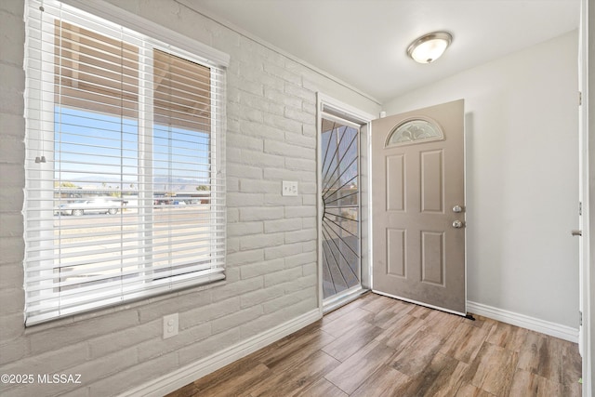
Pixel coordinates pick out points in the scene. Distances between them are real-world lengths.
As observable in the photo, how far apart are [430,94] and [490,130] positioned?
2.34 ft

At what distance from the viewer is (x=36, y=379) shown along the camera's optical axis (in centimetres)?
106

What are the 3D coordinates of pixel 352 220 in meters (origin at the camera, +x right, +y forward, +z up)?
(0.66, 2.97, -0.27)

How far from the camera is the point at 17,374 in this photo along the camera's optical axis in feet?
3.37

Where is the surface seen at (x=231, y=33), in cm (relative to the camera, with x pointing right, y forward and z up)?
(-45, 169, 113)

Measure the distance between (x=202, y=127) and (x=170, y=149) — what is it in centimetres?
25

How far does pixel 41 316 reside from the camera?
109cm

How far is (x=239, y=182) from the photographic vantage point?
1730mm

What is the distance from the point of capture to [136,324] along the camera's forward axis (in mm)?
1309

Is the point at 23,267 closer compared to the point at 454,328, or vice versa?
the point at 23,267

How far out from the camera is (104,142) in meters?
1.26

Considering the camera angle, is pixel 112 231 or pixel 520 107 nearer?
pixel 112 231

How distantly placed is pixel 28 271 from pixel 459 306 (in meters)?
3.02

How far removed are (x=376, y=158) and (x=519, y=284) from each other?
68.5 inches

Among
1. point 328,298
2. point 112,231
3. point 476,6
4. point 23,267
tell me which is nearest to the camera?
point 23,267

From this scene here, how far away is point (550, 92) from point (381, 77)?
1.37m

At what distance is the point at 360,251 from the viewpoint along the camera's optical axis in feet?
9.87

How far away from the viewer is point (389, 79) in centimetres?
258

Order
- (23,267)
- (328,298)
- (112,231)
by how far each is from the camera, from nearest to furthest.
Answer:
(23,267), (112,231), (328,298)

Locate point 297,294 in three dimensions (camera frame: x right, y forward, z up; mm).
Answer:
(-4, 2088, -806)

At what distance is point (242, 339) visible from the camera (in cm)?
172

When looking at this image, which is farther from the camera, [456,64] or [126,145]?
[456,64]

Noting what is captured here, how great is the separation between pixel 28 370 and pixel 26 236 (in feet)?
1.85
